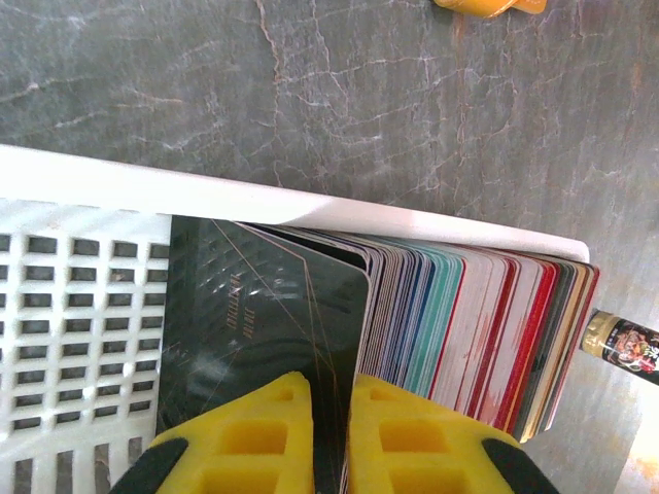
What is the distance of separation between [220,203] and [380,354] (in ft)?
0.191

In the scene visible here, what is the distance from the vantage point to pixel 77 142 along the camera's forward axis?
10.1cm

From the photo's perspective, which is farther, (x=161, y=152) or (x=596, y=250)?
(x=596, y=250)

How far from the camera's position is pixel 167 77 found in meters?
0.108

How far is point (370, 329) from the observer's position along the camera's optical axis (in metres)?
0.104

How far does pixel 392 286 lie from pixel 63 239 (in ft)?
0.282

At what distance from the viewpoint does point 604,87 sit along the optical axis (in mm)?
235

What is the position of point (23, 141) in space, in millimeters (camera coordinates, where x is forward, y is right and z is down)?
(95, -74, -24)

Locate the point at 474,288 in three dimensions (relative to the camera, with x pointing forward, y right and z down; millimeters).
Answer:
(125, 44, 14)

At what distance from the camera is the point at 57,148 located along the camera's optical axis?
0.325ft

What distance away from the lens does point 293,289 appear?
3.53 inches

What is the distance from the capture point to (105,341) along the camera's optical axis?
0.115 meters

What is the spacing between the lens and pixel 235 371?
0.104m

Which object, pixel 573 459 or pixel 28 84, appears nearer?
pixel 28 84

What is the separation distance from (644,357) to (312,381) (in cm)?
31.3

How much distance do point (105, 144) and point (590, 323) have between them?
356 millimetres

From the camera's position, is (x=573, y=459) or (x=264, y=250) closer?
(x=264, y=250)

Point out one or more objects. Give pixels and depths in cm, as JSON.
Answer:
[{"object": "tray", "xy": [83, 310], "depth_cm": 11.0}]
